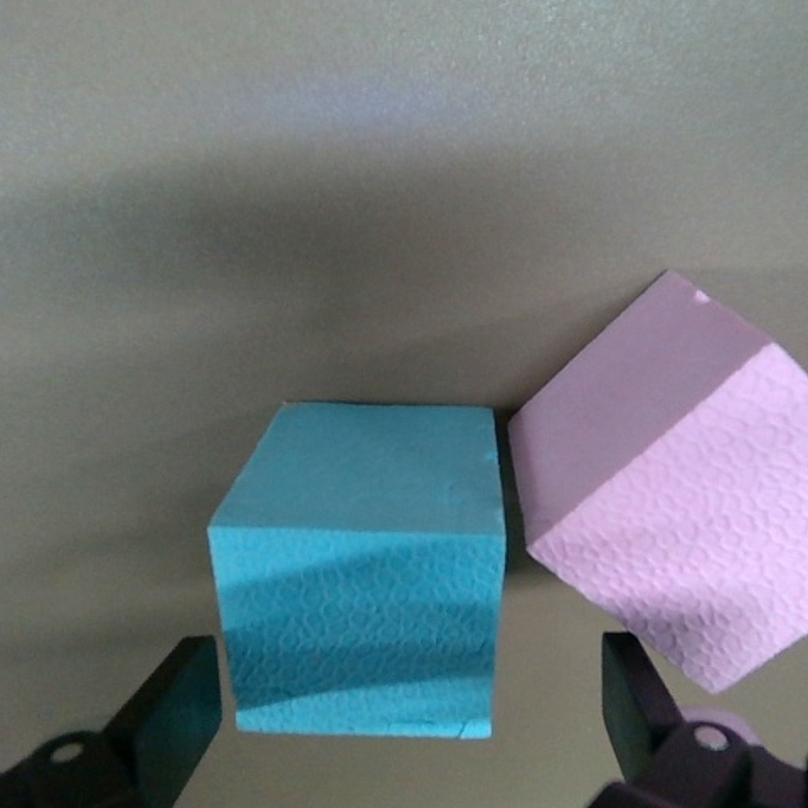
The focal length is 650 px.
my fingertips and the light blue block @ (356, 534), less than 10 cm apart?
Yes
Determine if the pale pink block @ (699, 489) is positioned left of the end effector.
No
